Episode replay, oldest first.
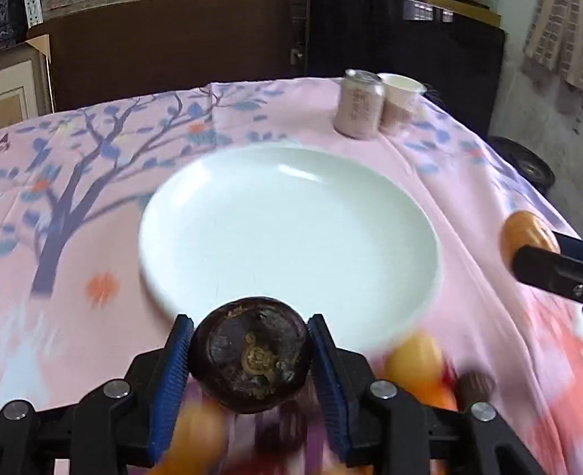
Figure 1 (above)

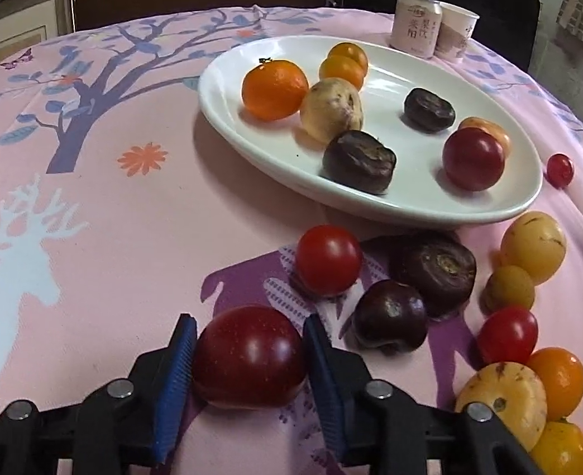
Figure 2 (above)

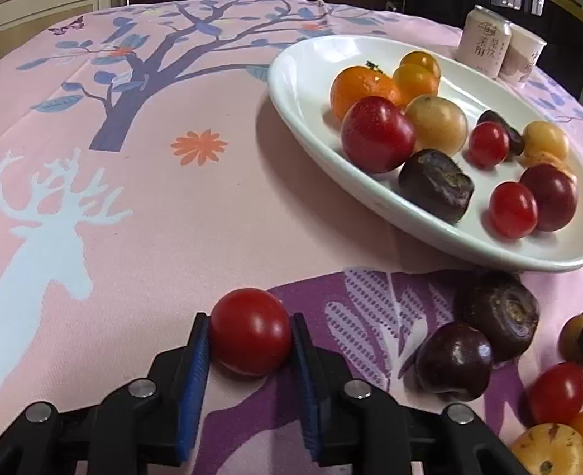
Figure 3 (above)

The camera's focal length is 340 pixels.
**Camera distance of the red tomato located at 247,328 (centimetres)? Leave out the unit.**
10.5

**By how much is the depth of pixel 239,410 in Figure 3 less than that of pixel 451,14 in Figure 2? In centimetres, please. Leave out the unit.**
26.4

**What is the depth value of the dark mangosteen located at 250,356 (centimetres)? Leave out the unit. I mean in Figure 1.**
9.9

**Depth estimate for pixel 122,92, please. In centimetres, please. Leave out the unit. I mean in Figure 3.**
23.2

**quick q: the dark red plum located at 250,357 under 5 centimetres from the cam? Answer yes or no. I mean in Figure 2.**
no

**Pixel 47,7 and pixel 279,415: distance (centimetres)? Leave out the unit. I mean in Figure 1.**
129.3

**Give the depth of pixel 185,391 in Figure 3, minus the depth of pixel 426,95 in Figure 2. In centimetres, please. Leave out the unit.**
-16.8

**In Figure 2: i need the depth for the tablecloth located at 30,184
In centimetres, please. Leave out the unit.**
18.0

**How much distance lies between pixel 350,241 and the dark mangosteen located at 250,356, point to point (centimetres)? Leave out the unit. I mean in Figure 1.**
23.3

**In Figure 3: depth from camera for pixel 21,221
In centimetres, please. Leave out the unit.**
13.9

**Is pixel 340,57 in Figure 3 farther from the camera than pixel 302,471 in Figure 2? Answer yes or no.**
yes

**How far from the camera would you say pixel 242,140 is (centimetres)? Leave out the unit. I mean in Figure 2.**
16.1

